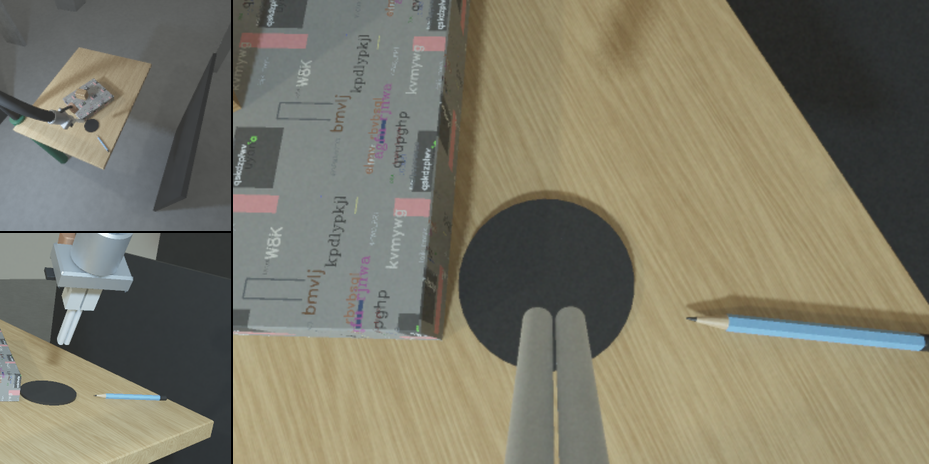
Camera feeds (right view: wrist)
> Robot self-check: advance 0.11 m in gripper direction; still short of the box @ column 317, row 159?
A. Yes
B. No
B. No
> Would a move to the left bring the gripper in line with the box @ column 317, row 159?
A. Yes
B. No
A. Yes
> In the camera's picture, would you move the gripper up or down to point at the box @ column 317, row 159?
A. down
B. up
B. up
